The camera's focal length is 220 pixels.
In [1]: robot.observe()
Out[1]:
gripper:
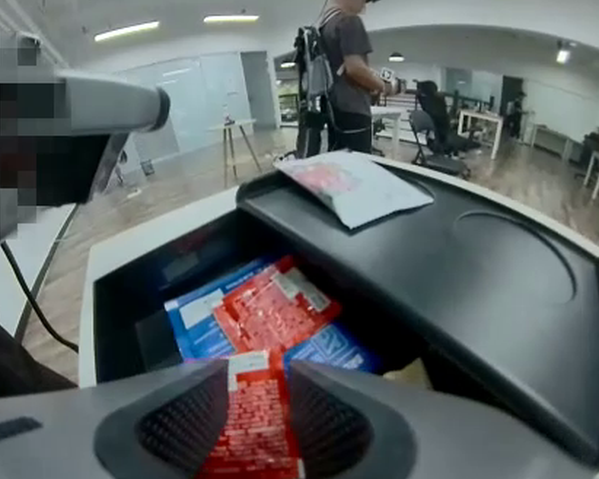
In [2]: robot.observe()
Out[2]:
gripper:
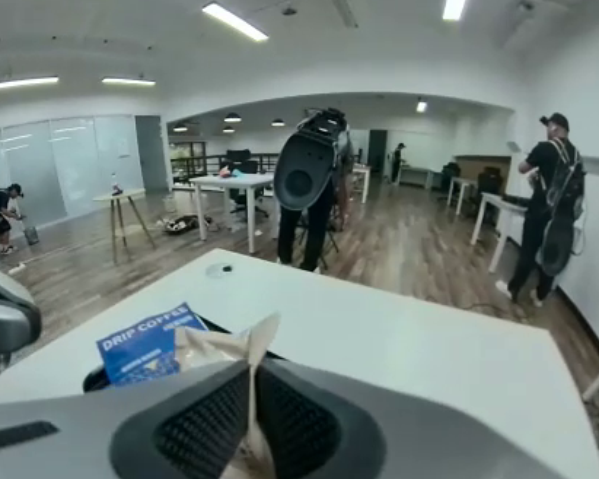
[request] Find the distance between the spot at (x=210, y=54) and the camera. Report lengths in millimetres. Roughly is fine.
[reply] I'd say 3616 millimeters.
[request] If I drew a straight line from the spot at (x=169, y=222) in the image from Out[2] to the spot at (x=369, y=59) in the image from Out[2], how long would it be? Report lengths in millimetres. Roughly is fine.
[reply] Somewhere around 4078 millimeters.
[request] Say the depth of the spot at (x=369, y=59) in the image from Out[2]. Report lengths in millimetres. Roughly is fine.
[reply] 3100 millimeters from the camera.
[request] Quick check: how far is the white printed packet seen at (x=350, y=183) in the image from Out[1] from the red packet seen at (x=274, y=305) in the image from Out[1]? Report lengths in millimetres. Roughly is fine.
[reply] About 96 millimeters apart.
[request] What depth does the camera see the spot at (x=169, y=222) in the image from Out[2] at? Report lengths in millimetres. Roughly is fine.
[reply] Maybe 2744 millimeters.
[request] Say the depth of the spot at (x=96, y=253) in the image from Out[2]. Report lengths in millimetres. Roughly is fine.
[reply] Maybe 1989 millimeters.
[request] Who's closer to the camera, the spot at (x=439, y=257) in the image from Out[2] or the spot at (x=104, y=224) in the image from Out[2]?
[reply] Should be the spot at (x=439, y=257) in the image from Out[2].
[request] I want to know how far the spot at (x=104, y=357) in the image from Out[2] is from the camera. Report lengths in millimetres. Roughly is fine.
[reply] I'd estimate 124 millimeters.
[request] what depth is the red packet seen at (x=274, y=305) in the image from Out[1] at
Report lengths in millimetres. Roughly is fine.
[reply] The red packet seen at (x=274, y=305) in the image from Out[1] sits about 139 millimeters away.
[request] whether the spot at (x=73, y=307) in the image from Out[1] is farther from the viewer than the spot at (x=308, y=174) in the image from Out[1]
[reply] Yes
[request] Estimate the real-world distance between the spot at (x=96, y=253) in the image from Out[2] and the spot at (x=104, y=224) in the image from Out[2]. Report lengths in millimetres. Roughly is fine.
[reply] My estimate is 1346 millimeters.
